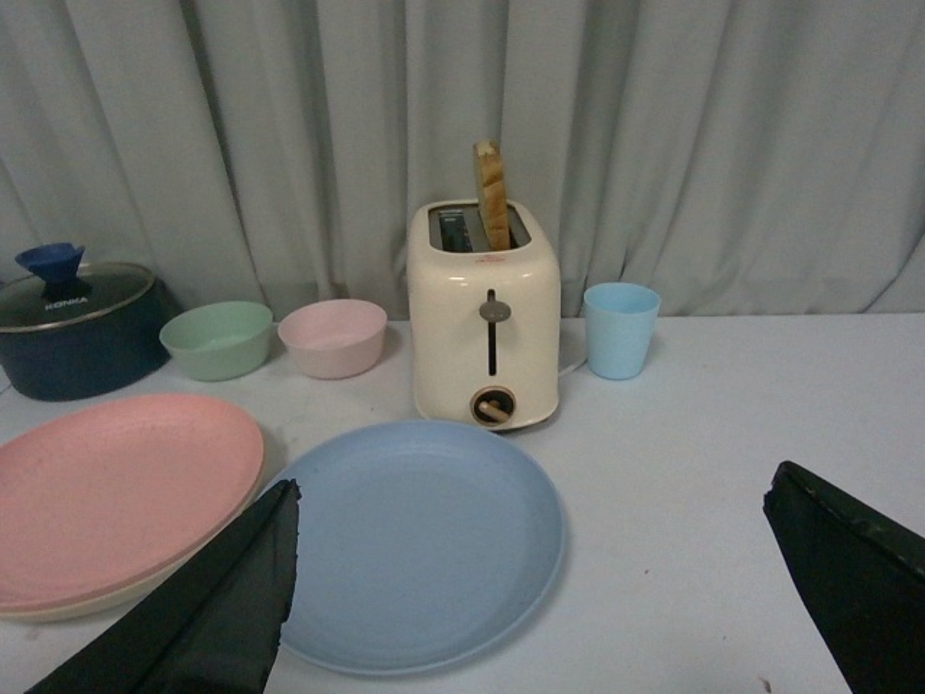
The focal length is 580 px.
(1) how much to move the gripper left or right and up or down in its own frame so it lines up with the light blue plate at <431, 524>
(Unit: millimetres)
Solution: Go 33 millimetres left and 257 millimetres down.
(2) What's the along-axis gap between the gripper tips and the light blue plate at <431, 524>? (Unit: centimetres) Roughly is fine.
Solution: Roughly 23 centimetres ahead of the tips.
